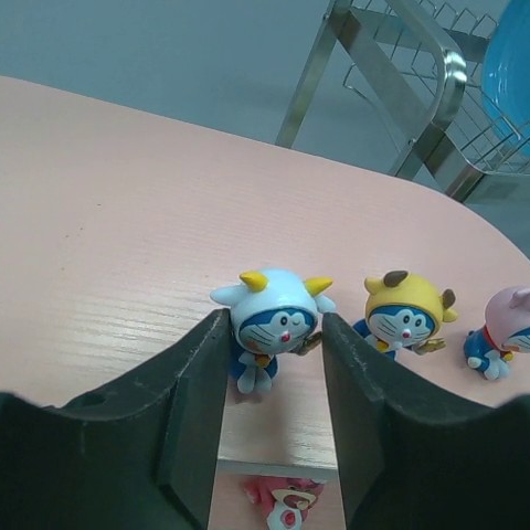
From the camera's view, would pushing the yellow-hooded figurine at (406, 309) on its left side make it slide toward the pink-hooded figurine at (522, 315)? Yes.
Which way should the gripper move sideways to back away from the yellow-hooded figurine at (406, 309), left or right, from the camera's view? Left.
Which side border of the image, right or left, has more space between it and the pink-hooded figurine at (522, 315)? Left.
